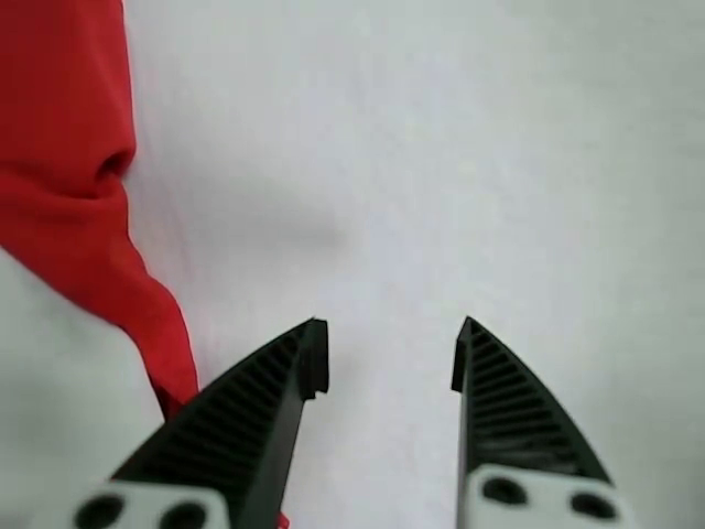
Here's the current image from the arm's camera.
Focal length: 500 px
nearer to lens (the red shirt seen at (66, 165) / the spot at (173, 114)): the red shirt seen at (66, 165)
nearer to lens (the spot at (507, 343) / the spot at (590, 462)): the spot at (590, 462)
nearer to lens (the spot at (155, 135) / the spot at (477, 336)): the spot at (477, 336)
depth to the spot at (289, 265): 169mm
